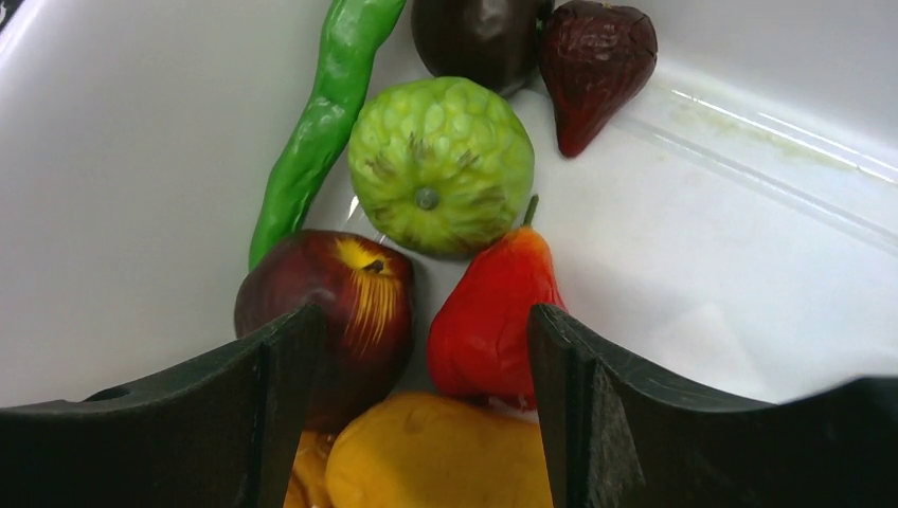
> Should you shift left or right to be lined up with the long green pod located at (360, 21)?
left
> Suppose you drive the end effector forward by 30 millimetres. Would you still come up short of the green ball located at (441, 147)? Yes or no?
yes
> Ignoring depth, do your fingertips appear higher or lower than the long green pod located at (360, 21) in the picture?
lower
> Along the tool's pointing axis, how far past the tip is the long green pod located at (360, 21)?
approx. 90 millimetres
